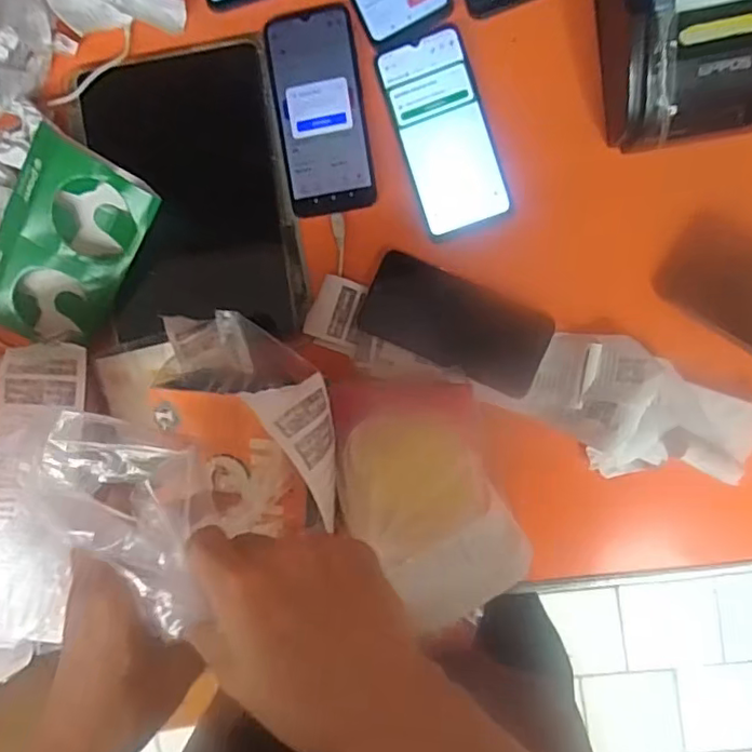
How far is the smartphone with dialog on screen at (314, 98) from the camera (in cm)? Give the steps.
Endpoints: (302, 13), (335, 214)
Physical span ≈ 17.3 cm
Span in pixels = √((335 - 302)² + (214 - 13)²) = 204 px
Focal length ≈ 620 px
Depth = focal length × physical span / span in pixels = 620 × 17.3 / 204 = 52.6 cm
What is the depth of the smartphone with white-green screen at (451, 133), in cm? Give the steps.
Endpoints: (413, 44), (471, 227)
Physical span ≈ 16.0 cm
Span in pixels = √((471 - 413)² + (227 - 44)²) = 192 px
Depth = focal length × physical span / span in pixels = 620 × 16.0 / 192 = 51.7 cm
